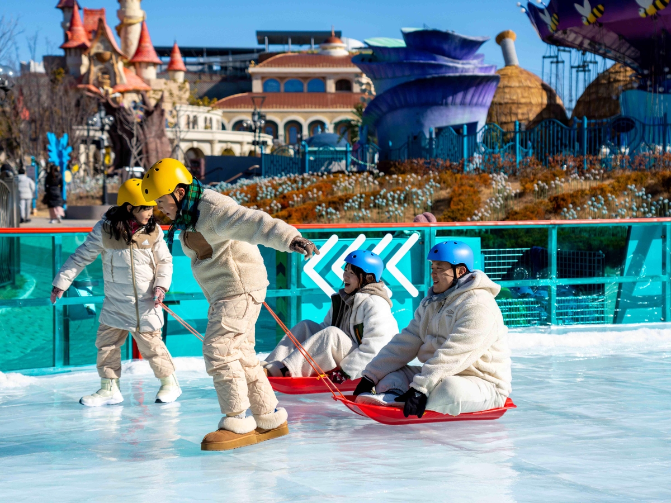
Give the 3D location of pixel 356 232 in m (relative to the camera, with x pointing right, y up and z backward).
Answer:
(0.19, 0.17, -6.81)

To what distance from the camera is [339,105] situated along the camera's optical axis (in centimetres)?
7556

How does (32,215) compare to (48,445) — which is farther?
(32,215)

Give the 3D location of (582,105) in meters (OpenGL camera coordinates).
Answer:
(11.48, 6.76, -34.69)

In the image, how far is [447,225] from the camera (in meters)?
7.09

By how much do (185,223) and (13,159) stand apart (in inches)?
1319

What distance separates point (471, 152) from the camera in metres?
20.6

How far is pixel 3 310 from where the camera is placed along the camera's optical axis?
574 centimetres

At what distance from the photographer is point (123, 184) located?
4777 millimetres

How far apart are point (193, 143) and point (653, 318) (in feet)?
184

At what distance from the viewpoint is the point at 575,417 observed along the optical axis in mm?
4500

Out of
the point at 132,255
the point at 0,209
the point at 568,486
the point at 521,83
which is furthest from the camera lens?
the point at 521,83

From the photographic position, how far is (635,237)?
25.2ft

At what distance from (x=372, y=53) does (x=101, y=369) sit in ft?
83.3

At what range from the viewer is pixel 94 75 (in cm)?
6203

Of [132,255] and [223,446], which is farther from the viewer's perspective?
[132,255]

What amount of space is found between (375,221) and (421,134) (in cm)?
701

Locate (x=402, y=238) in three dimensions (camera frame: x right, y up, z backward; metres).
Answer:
(0.63, 0.12, -6.99)

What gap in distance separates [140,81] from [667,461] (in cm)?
6396

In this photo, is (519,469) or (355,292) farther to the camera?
(355,292)

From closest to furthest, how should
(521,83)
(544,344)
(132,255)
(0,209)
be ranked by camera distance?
(132,255) → (544,344) → (0,209) → (521,83)

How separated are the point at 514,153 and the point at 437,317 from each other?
16.5 metres

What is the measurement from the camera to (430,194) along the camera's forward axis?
60.2 ft
